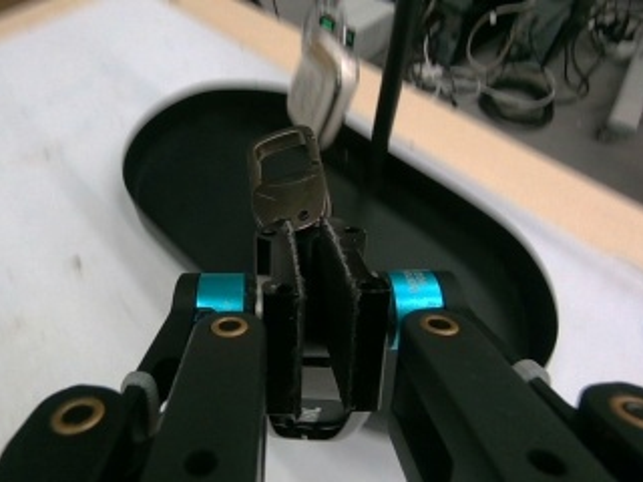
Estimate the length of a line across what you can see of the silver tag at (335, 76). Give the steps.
Actual size: about 3.3 cm
Opposite edges: (298, 67), (356, 81)
Size in pixels = sqrt((356 - 298)^2 + (81 - 67)^2) = 60 px
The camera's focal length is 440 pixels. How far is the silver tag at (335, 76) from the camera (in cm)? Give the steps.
Distance from the camera = focal length * actual size / size in pixels = 440 * 3.3 / 60 = 24.2 cm
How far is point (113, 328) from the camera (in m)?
0.259
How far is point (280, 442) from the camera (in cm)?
22.1
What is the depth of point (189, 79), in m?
0.401
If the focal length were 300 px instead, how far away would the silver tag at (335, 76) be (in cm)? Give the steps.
Distance from the camera = focal length * actual size / size in pixels = 300 * 3.3 / 60 = 16.5 cm
